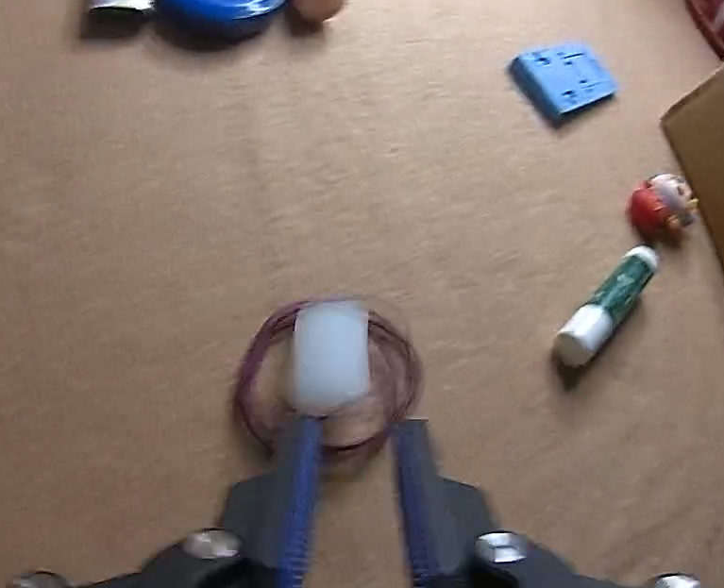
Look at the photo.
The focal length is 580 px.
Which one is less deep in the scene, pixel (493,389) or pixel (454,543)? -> Pixel (454,543)
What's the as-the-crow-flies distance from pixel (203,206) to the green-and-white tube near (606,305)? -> Approx. 6.0 inches
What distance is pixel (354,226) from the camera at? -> Approx. 7.6 inches
